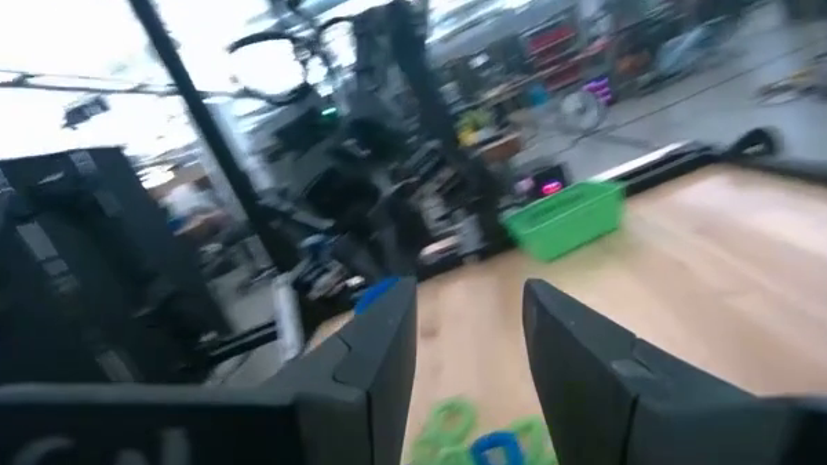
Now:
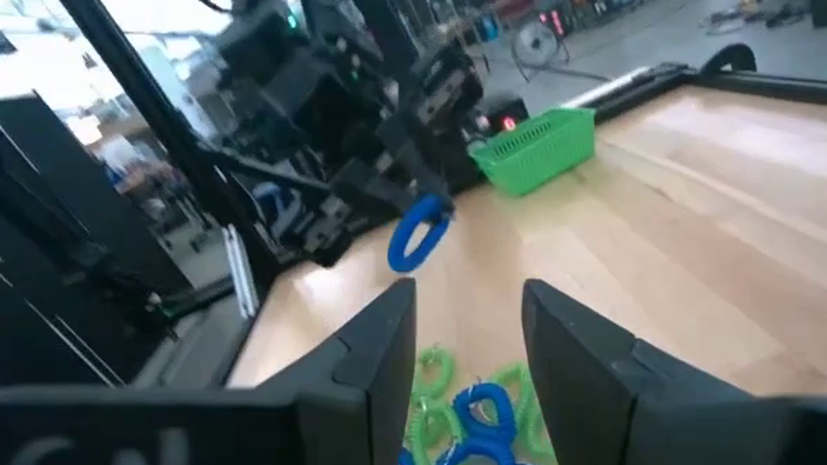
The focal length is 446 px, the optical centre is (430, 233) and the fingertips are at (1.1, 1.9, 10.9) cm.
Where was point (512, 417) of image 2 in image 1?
[521, 463]
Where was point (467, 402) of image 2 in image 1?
[483, 448]
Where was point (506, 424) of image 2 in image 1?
out of view
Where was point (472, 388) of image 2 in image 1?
[488, 435]
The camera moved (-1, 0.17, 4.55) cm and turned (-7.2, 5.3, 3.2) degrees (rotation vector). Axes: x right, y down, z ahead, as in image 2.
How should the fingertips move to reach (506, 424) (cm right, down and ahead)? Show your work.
In image 1: out of view, so can't triangulate
Depth ≈ 28.1 cm
Right of the camera = (x − centre x) × depth / focal length = (506 − 430) × 28.1 / 446 = 4.8 cm
Down from the camera = (y − centre y) × depth / focal length = (424 − 233) × 28.1 / 446 = 12.0 cm
Offset = (right, down, depth) − fingertips = (4.8, 12.0, 28.1) − (1.1, 1.9, 10.9) = (3.7, 10.1, 17.2) cm
If I closed now, would that point be between the fingertips? no
